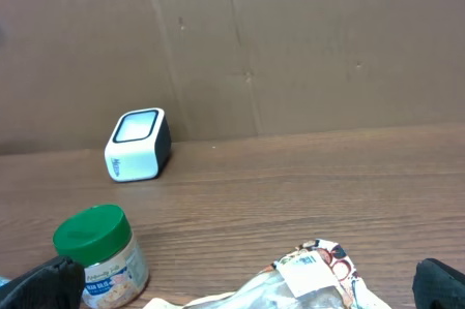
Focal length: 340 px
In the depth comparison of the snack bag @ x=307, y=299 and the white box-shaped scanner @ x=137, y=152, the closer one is the snack bag.
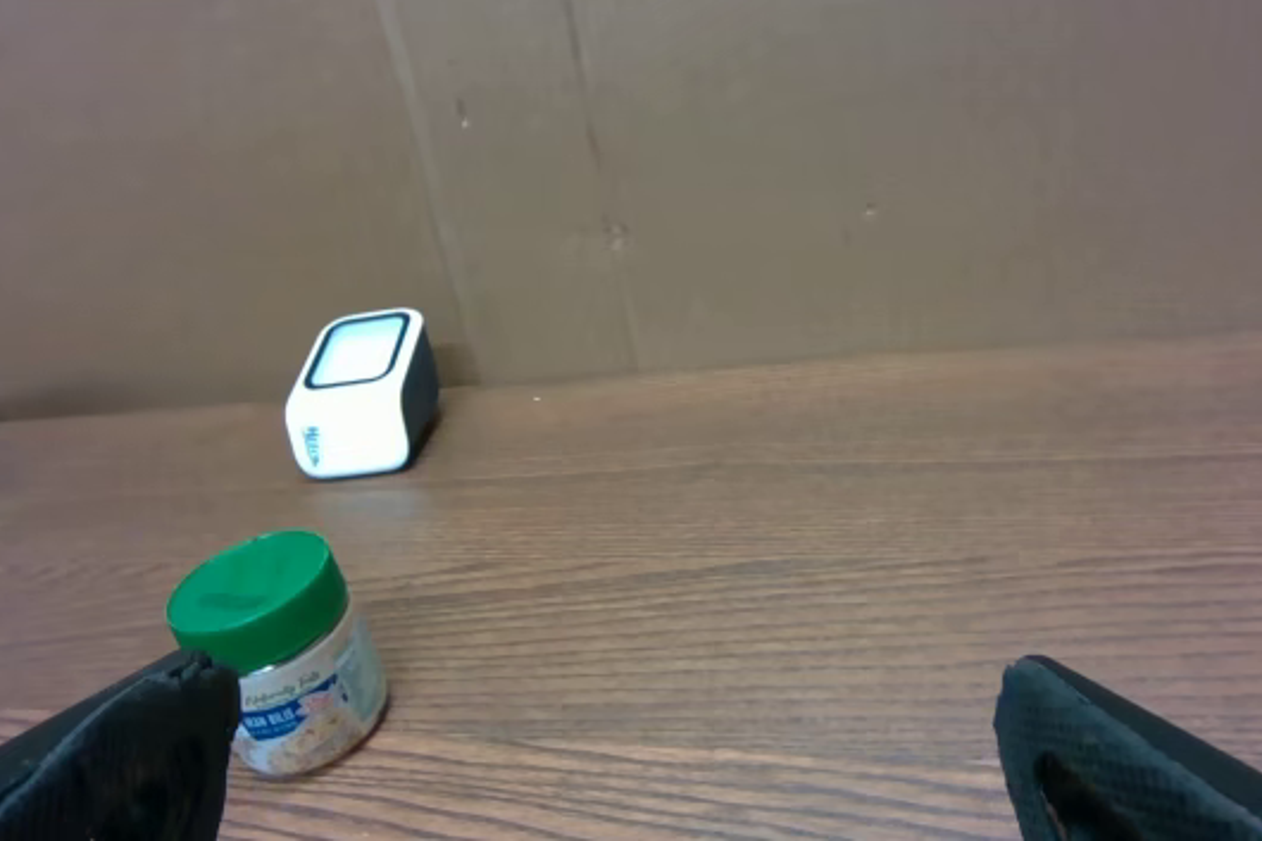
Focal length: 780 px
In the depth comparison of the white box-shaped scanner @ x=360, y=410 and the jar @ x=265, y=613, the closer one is the jar.
